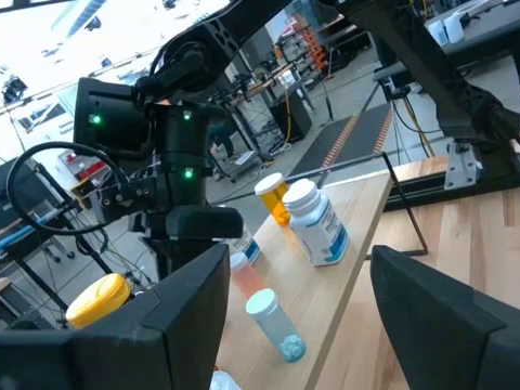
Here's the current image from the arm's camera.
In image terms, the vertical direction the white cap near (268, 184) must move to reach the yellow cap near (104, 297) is down.
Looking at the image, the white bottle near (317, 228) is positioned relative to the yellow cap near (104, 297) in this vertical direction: up.
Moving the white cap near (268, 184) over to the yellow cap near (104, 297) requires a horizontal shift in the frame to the left.
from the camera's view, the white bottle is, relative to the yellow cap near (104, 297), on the right.
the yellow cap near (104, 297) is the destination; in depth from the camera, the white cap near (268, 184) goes closer
